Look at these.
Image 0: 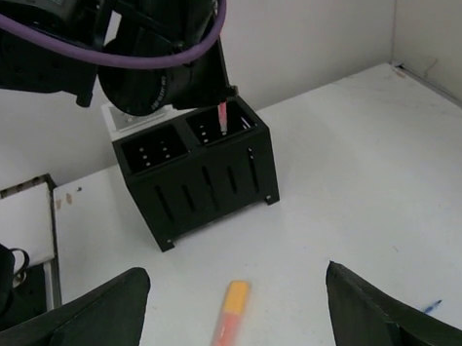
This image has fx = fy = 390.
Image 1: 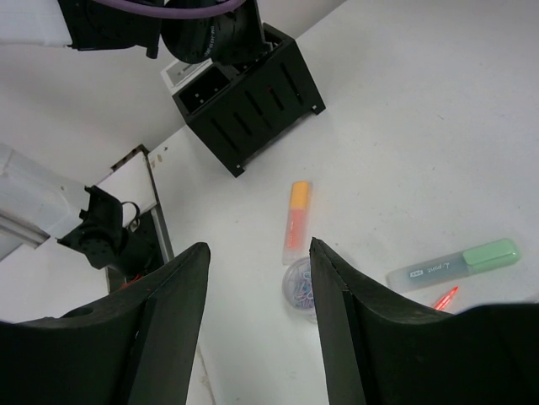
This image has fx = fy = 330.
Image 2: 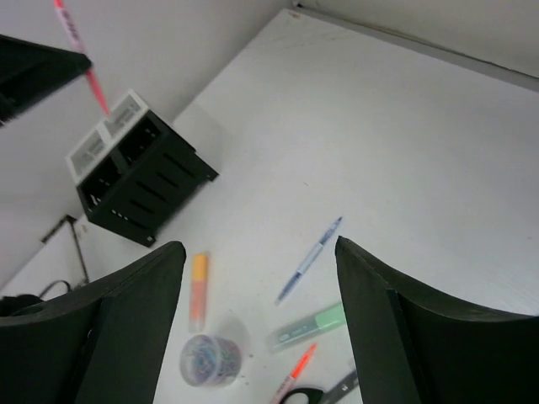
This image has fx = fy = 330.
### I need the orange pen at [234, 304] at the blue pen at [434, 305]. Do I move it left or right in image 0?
right

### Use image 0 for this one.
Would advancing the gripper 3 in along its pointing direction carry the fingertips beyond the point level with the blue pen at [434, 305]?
no

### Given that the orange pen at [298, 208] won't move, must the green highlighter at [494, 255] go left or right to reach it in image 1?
left

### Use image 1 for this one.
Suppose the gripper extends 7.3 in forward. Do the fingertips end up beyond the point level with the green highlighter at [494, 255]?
yes

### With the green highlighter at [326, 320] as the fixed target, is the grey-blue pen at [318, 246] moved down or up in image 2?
down

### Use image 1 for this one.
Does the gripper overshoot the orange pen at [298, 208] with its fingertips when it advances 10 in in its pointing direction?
yes

